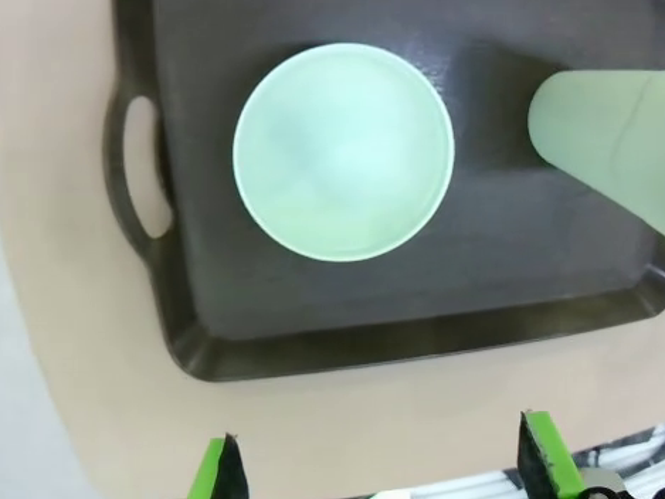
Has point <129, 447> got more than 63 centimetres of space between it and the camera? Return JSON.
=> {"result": false}
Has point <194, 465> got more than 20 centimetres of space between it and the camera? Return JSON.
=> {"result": true}
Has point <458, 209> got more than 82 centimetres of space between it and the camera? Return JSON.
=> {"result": false}
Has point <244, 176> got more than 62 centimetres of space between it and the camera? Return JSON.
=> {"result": false}
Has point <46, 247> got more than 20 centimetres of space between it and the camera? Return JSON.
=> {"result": true}
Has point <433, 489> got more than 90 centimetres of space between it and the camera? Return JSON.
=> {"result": false}
